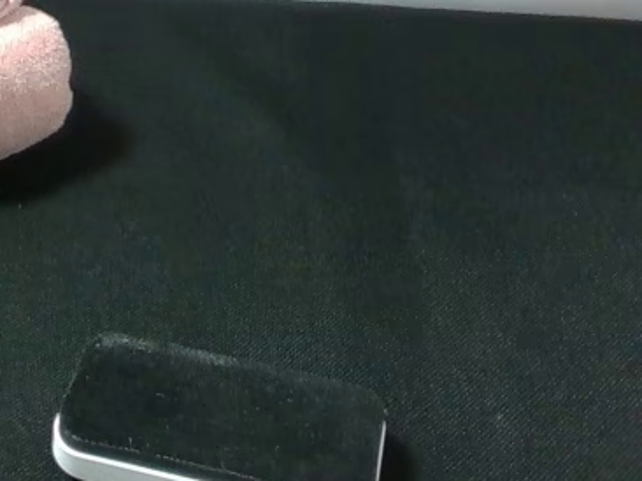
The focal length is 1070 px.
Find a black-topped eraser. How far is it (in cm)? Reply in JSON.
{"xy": [220, 437], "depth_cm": 41.1}
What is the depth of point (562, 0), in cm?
68.2
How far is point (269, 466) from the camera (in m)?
0.41
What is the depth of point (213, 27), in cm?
64.3
